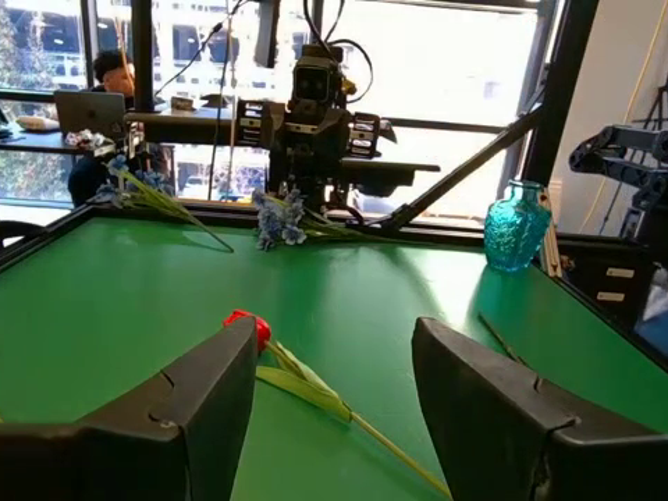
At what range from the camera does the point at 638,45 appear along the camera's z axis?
124.83 inches

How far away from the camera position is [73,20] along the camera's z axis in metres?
2.975

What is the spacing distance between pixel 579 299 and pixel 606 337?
0.323 feet

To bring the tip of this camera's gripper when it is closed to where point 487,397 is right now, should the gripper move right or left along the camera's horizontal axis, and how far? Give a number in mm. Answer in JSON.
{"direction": "right", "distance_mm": 23}

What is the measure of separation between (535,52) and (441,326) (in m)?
3.948

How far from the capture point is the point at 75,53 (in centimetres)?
304.7

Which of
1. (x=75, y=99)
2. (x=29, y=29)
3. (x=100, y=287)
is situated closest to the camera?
(x=100, y=287)

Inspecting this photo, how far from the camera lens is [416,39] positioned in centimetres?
338.4

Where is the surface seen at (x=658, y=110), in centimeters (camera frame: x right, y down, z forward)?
(224.9, -97.2, 330.7)

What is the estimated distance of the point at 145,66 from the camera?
103.9 cm

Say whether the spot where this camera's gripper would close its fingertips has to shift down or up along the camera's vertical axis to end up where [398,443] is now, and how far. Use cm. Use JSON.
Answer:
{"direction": "down", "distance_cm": 12.3}

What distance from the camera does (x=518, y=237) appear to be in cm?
67.4

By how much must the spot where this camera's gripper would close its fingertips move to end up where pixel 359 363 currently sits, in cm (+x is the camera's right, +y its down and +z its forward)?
(2.2, 8.6, 31.5)

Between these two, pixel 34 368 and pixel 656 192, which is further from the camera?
pixel 656 192

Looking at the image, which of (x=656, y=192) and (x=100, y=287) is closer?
(x=100, y=287)

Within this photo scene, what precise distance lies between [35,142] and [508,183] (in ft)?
6.564

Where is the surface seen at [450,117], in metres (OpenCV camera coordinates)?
(0.894, -1.033, 3.590)

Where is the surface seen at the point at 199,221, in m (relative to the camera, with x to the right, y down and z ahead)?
(-0.229, -0.048, 0.750)

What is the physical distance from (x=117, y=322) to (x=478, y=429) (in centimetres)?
43.6

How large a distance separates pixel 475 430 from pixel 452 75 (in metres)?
3.769

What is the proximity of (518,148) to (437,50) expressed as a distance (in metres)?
2.981

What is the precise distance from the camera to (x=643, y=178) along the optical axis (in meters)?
0.751

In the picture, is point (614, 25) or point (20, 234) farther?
point (614, 25)

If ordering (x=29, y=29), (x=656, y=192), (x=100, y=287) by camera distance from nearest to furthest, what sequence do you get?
1. (x=100, y=287)
2. (x=656, y=192)
3. (x=29, y=29)

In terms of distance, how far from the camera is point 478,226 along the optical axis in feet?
2.757

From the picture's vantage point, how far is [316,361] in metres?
0.421

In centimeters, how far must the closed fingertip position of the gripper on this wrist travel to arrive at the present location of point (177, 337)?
35.8
